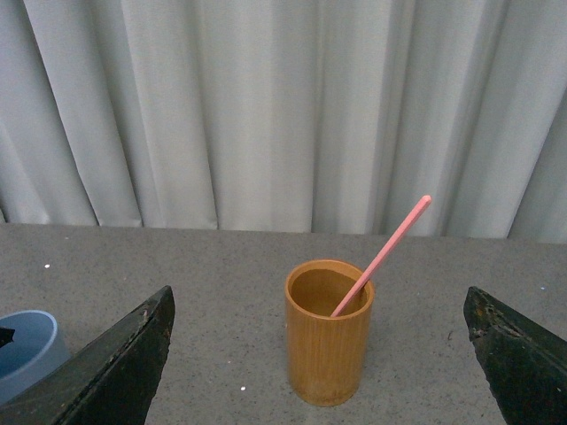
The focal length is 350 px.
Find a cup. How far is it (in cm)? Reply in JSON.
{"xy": [325, 344], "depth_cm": 30.9}
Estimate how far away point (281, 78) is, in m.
0.500
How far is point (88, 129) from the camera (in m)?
0.543
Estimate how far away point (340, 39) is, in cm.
50.1
